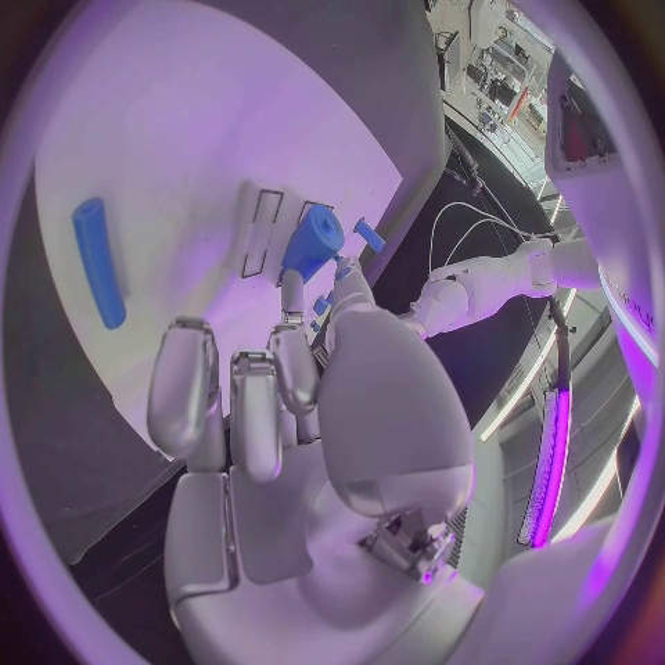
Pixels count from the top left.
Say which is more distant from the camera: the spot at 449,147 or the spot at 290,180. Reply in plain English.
Between the spot at 449,147 and the spot at 290,180, the object deeper in the scene is the spot at 449,147.
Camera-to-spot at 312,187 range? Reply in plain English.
Measured from the camera, the spot at 312,187 is 14.0 centimeters away.
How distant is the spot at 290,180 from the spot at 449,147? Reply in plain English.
Taking depth into account, the spot at 449,147 and the spot at 290,180 are 63.0 centimeters apart.
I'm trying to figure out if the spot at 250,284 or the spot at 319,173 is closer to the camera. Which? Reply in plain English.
Between the spot at 250,284 and the spot at 319,173, the one closer to the camera is the spot at 319,173.
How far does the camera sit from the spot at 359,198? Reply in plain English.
The spot at 359,198 appears at a camera distance of 20.9 centimeters.
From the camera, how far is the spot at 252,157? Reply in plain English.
The depth of the spot at 252,157 is 8.5 centimeters.
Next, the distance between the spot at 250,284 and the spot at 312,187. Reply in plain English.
The distance from the spot at 250,284 to the spot at 312,187 is 8.7 centimeters.
